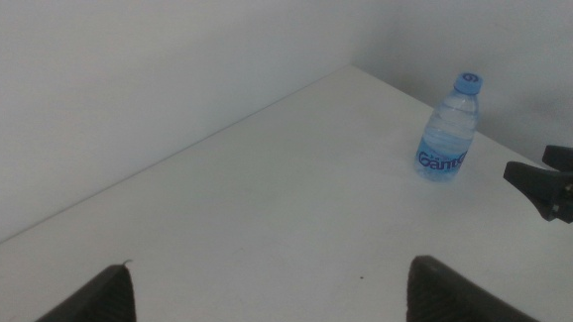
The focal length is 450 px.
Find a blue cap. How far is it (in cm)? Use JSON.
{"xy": [468, 83], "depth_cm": 55.4}
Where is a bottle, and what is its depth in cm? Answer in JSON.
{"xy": [450, 128], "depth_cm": 59.5}
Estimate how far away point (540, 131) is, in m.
0.826
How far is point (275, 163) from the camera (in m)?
0.725
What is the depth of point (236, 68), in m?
0.721
